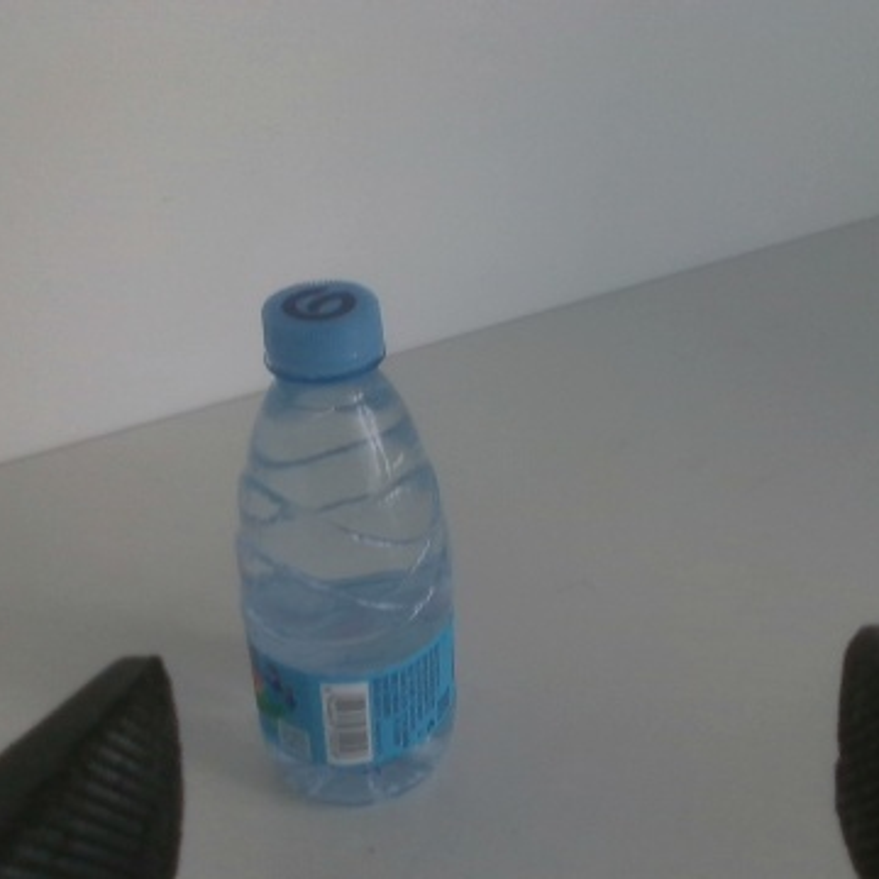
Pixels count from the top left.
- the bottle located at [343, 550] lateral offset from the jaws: 43mm left
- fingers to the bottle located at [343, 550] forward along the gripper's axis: 187mm
